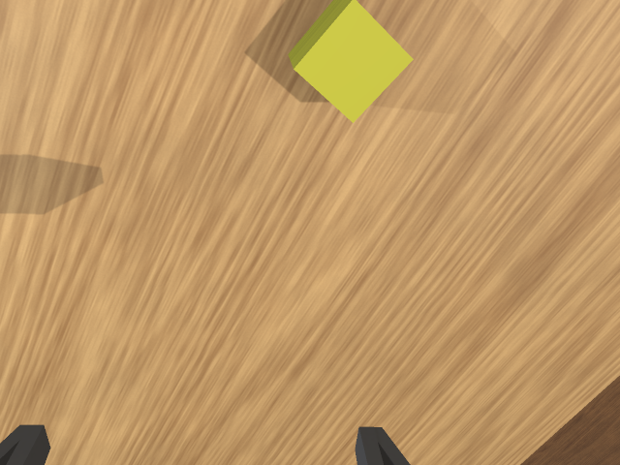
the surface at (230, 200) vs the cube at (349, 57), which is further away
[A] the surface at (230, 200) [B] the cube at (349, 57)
A
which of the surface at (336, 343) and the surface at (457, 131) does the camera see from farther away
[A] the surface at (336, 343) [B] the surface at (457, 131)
A
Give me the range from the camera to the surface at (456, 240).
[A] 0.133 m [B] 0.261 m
B
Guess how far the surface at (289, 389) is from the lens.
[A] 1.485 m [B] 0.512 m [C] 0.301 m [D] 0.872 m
C
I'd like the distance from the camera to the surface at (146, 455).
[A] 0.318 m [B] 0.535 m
A
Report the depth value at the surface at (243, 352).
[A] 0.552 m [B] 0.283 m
B
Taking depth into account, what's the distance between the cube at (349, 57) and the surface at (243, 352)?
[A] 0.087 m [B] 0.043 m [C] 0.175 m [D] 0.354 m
C
